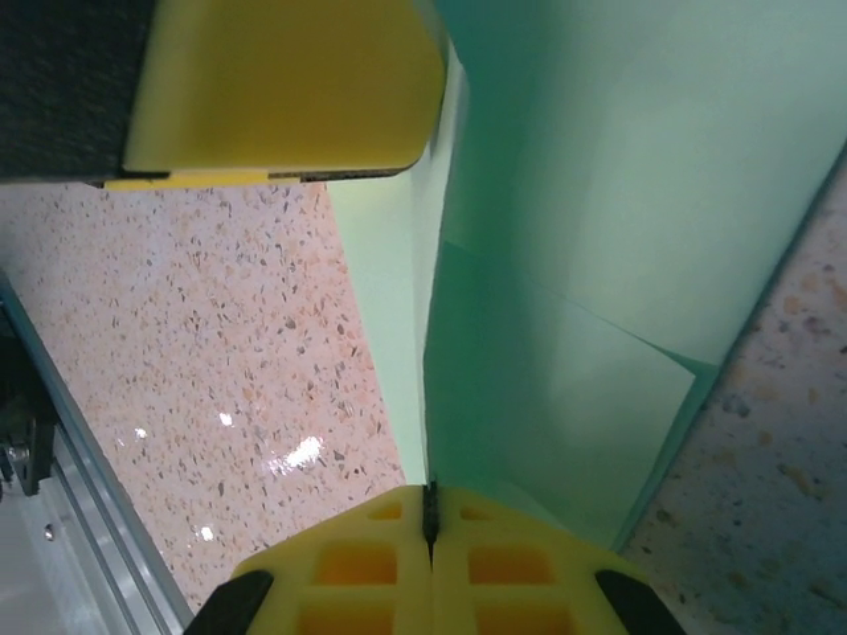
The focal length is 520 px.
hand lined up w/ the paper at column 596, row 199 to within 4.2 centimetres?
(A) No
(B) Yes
(A) No
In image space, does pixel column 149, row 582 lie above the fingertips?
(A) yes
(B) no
(B) no
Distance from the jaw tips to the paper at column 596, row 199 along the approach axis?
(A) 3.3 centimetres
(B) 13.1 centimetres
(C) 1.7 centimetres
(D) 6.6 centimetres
(C) 1.7 centimetres
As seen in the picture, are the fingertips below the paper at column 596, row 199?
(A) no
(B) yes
(B) yes
